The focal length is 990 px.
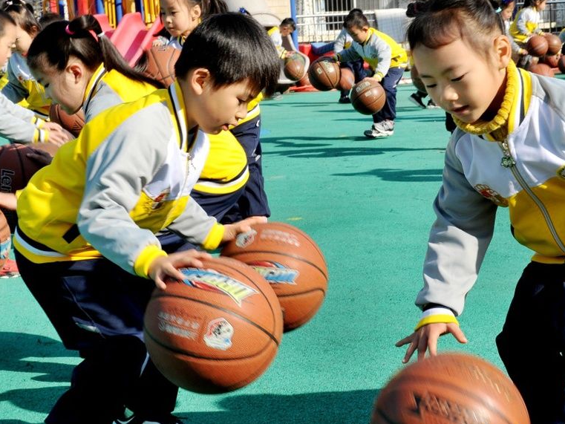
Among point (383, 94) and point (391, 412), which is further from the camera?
point (383, 94)

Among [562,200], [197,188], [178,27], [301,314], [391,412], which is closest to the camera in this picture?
[391,412]

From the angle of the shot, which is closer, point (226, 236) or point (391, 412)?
point (391, 412)

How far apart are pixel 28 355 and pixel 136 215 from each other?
1.88 meters

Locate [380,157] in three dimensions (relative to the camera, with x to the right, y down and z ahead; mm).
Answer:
(1087, -601, 10905)

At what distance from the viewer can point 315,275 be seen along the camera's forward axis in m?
3.60

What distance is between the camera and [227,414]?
13.1 feet

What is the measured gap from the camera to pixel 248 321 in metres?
3.02

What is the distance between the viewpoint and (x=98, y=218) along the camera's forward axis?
9.93ft

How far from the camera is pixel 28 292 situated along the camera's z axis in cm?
618

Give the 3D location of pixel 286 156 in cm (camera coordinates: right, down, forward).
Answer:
(4, -65, 1162)

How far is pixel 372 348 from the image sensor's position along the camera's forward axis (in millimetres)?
4541

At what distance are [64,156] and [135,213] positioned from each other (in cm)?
33

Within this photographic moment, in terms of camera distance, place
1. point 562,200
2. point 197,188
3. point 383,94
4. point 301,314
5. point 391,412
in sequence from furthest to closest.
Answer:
point 383,94 → point 197,188 → point 301,314 → point 562,200 → point 391,412

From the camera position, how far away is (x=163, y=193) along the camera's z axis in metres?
3.28

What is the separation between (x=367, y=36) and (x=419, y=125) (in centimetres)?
149

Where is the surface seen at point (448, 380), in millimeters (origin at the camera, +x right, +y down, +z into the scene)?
(432, 440, 2553)

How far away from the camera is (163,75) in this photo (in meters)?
6.70

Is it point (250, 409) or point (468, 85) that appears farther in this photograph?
point (250, 409)

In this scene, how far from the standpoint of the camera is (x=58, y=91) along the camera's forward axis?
417cm

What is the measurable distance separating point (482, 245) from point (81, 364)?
56.6 inches

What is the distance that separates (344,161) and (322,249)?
431cm

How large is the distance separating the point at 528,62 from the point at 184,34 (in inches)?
486
